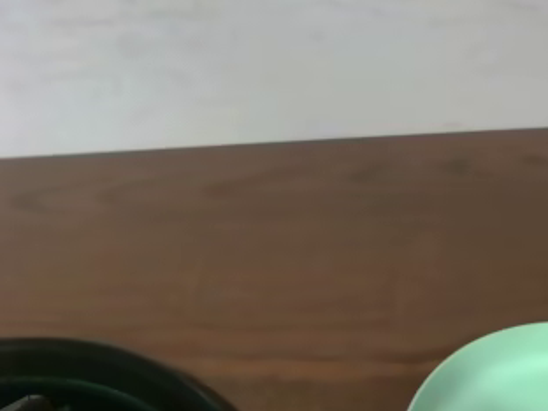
The spot at pixel (225, 324) appears at a camera distance of 37.2 centimetres.
The Euclidean distance from the spot at pixel (225, 324) to the spot at pixel (455, 248) measures 17.5 centimetres.
The distance between the lens and the spot at pixel (455, 248) is 40.8 centimetres.
